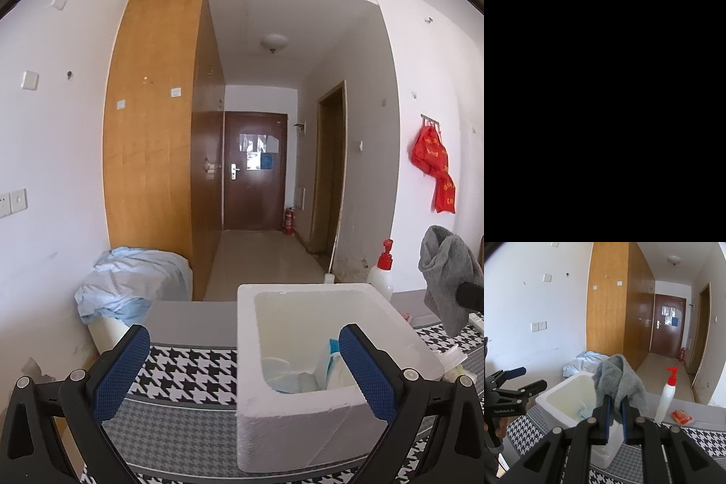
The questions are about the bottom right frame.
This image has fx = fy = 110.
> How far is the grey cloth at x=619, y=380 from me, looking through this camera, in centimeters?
Looks like 10.8 cm.
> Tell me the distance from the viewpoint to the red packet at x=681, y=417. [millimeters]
The red packet at x=681, y=417 sits about 304 mm away.
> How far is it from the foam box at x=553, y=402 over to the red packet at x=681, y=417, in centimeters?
Around 40.9 cm.
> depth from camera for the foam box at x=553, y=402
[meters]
Its depth is about 0.237 m.
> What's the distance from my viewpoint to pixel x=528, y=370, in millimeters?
963 mm.
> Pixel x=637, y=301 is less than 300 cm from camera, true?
Yes
